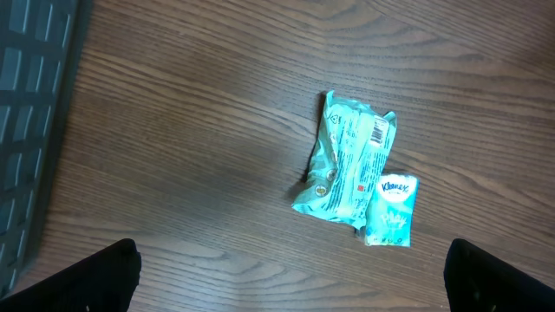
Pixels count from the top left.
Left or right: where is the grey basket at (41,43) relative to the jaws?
I'd say left.

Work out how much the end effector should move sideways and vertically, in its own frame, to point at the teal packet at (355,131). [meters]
It's 0.074 meters right and 0.024 meters down in the gripper's frame.

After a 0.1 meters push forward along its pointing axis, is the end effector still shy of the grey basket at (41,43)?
yes

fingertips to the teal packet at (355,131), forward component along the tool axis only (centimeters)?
Estimated 18.2 centimeters.

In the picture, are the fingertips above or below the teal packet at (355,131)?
In the picture, the fingertips are below the teal packet at (355,131).

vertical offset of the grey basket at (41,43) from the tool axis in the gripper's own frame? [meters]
The gripper's vertical error to the grey basket at (41,43), expressed in its own frame, is 0.058 meters up.

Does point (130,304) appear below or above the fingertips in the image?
In the image, point (130,304) is below the fingertips.

